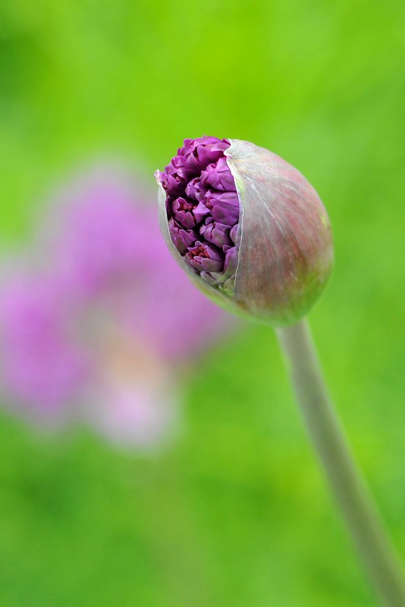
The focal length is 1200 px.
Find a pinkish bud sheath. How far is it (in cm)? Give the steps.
Position in the image: (245, 227)
Endpoints: (180, 149), (311, 306)
Span in pixels = sqrt((311 - 180)^2 + (306 - 149)^2) = 204 px
Real span: about 4.0 cm
Depth = focal length * real span / span in pixels = 1200 * 4.0 / 204 = 23.5 cm
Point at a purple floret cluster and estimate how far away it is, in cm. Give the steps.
Position in the image: (203, 207)
Endpoints: (194, 139), (211, 281)
Span in pixels = sqrt((211 - 194)^2 + (281 - 139)^2) = 143 px
Real span: about 2.8 cm
Depth = focal length * real span / span in pixels = 1200 * 2.8 / 143 = 23.5 cm
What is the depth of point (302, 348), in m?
0.254
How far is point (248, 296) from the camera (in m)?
0.239
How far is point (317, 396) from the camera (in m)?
0.257
